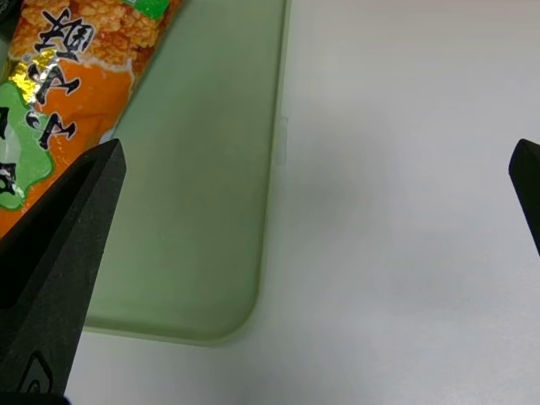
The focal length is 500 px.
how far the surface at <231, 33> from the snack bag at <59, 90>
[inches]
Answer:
Approximately 4.6 in.
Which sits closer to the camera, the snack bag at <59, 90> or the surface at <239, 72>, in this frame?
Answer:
The snack bag at <59, 90> is the nearer one.
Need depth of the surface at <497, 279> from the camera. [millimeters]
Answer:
Around 281 mm.
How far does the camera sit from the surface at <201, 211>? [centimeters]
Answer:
Roughly 31.2 cm.
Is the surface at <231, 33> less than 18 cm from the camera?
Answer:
No
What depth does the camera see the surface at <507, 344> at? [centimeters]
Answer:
It's 27.5 cm away.
